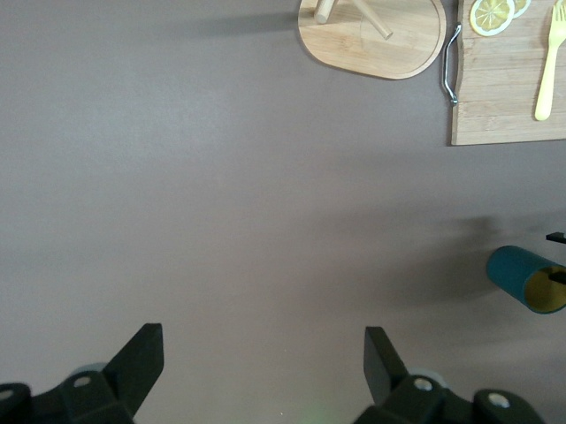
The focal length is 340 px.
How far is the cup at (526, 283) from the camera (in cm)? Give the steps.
Physical size: about 8.1 cm
Opposite edges: (519, 301), (538, 255)
Apparent size = sqrt((538 - 519)^2 + (301 - 255)^2) = 50 px
Depth = focal length * physical size / apparent size = 340 * 8.1 / 50 = 55.1 cm
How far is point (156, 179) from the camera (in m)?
0.55
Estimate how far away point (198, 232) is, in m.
0.57
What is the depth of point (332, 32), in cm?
49.8
